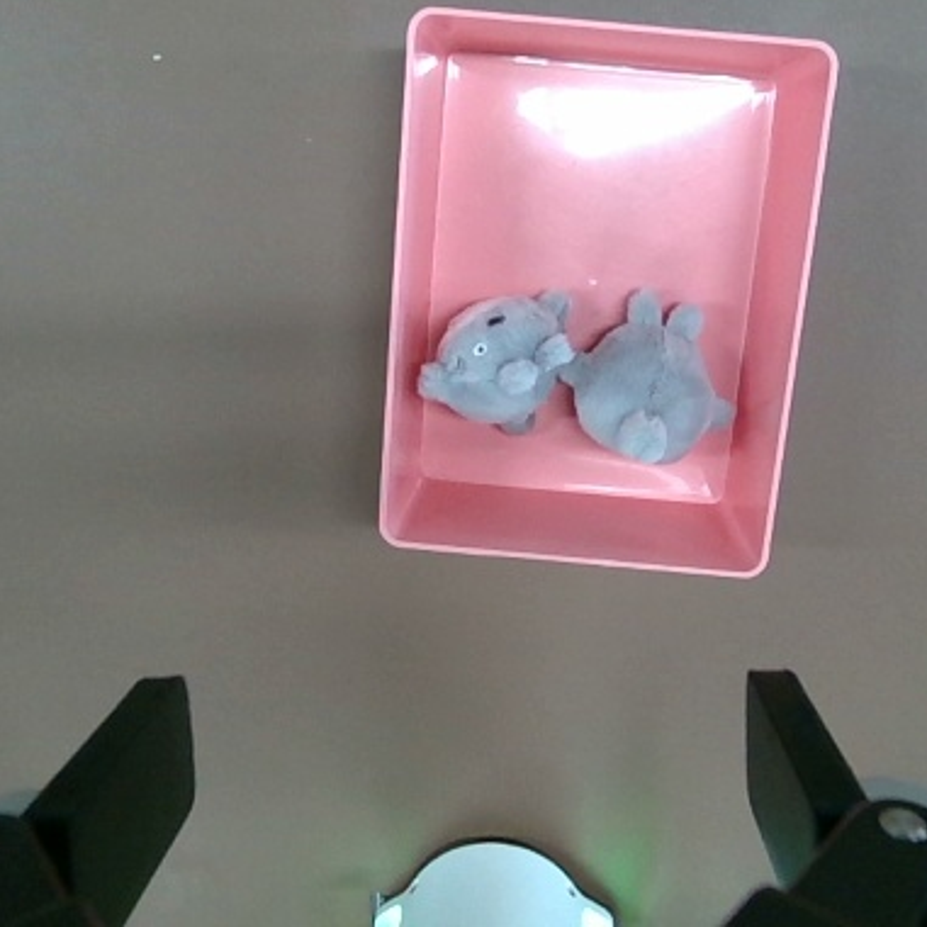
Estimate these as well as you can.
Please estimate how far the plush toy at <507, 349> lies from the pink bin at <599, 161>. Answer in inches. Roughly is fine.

6 inches

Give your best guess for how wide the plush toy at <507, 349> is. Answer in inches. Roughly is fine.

3 inches

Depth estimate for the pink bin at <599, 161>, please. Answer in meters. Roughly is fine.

0.63 meters

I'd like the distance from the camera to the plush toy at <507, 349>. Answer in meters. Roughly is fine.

0.59 meters

